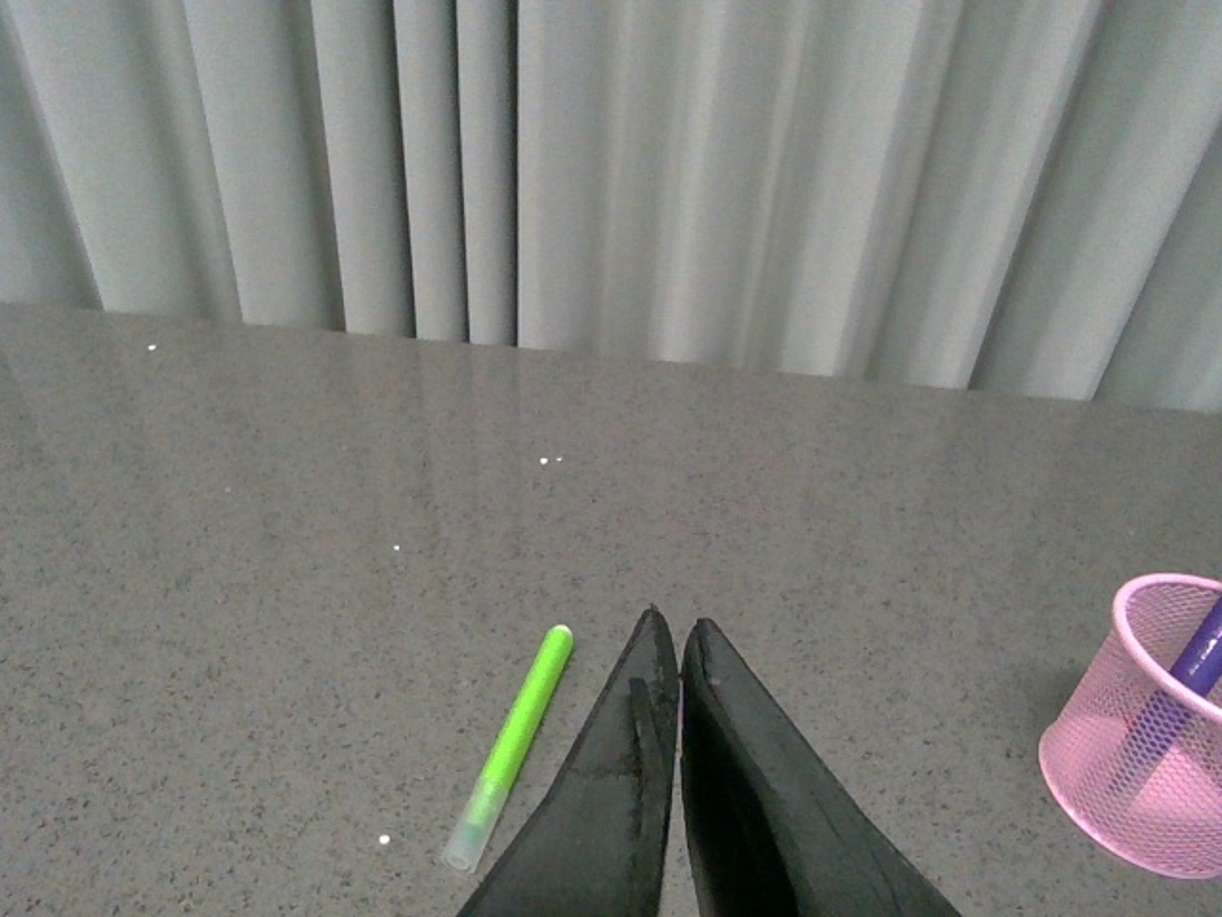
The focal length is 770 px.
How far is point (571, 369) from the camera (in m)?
0.699
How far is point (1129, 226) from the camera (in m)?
0.612
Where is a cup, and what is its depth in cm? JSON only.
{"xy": [1146, 755], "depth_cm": 30.5}
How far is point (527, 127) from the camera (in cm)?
60.2
